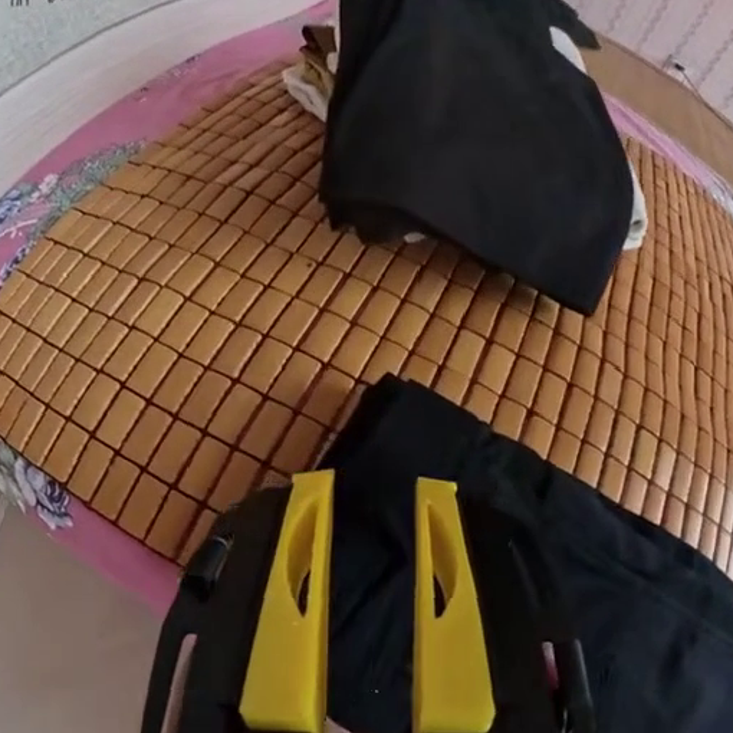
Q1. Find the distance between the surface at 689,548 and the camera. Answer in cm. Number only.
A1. 24.5

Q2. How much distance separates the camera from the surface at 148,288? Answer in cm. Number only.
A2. 31.7

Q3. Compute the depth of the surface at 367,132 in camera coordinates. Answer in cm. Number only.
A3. 24.8

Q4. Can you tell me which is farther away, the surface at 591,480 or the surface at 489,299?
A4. surface at 489,299

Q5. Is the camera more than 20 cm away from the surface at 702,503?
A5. yep

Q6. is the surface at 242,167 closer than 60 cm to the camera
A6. yep

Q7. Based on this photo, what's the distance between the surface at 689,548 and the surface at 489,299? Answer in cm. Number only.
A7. 27.7

